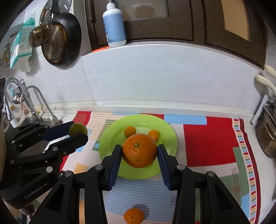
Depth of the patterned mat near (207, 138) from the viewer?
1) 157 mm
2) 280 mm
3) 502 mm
2
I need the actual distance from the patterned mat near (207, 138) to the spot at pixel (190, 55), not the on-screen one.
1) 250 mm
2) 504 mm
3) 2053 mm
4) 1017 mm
1
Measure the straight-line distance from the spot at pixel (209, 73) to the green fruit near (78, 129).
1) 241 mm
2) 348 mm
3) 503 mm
2
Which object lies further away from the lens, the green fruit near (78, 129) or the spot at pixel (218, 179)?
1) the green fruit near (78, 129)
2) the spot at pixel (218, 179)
1
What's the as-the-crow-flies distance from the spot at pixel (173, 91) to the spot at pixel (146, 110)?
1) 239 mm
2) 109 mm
2
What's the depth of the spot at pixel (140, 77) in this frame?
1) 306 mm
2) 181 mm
1
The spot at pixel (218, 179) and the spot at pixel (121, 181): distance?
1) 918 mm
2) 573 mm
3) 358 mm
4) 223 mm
4
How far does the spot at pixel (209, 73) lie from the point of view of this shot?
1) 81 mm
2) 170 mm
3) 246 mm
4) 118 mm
3
